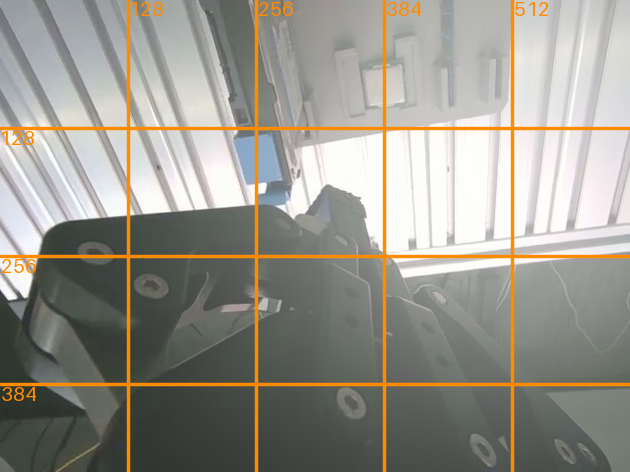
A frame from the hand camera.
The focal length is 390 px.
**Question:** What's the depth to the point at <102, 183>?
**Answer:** 39.5 cm

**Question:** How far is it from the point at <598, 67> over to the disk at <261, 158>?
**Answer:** 30.2 cm

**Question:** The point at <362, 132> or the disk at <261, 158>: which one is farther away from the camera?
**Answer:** the point at <362, 132>

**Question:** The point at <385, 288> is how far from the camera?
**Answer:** 11.1 cm

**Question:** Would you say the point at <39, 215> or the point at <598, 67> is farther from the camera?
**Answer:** the point at <39, 215>

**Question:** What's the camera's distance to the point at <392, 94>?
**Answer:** 31.9 cm

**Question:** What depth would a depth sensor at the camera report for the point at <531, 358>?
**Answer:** 164.5 cm

